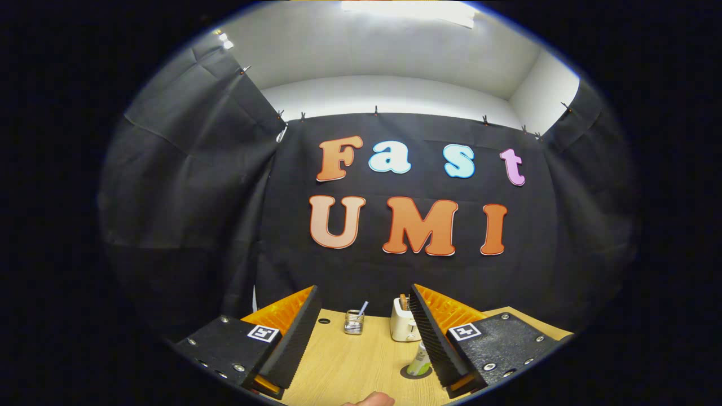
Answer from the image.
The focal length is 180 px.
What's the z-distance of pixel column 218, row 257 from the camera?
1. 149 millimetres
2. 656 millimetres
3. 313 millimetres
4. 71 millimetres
2. 656 millimetres
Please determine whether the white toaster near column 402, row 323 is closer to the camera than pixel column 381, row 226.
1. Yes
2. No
1. Yes
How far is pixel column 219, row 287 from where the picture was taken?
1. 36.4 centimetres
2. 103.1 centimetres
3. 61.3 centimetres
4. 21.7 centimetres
3. 61.3 centimetres
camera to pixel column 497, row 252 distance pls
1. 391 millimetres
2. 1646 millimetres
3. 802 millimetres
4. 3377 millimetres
3. 802 millimetres
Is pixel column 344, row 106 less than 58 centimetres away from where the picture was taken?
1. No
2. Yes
1. No
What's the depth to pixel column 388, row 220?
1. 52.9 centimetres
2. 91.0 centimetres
2. 91.0 centimetres
